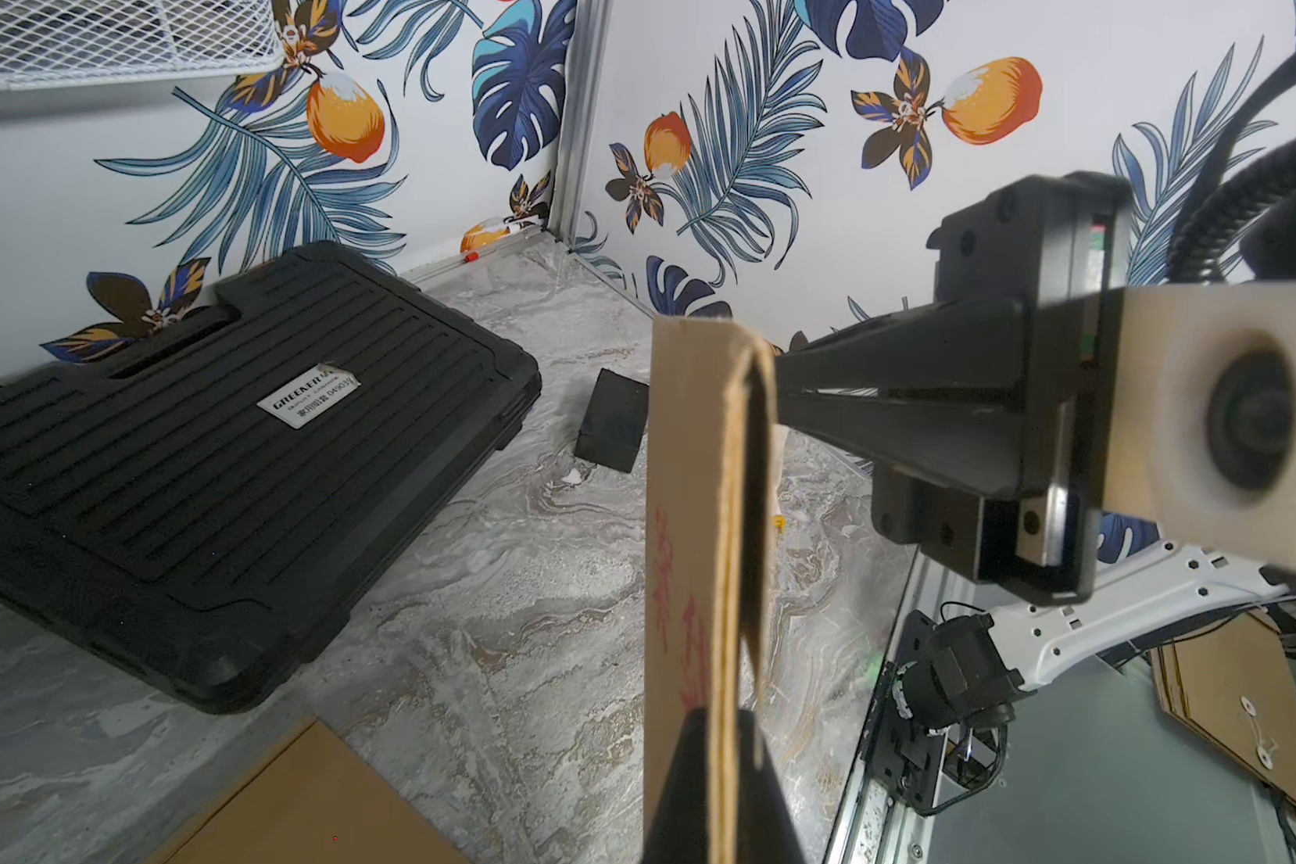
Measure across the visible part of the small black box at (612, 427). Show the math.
Physical size ≈ 11.1 cm
Opposite edges: (601, 463), (629, 378)
Apparent size = √((629 - 601)² + (463 - 378)²) = 89 px
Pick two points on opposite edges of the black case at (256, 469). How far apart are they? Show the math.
Physical size ≈ 29.0 cm
Opposite edges: (124, 352), (377, 577)
Apparent size = √((377 - 124)² + (577 - 352)²) = 339 px
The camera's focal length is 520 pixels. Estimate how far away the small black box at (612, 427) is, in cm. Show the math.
Depth = focal length · physical size / apparent size = 520 · 11.1 / 89 = 64.9 cm
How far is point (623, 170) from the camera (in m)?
0.799
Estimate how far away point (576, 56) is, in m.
0.724
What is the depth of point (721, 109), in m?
0.676
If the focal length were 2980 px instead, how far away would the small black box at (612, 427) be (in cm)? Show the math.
Depth = focal length · physical size / apparent size = 2980 · 11.1 / 89 = 371.7 cm
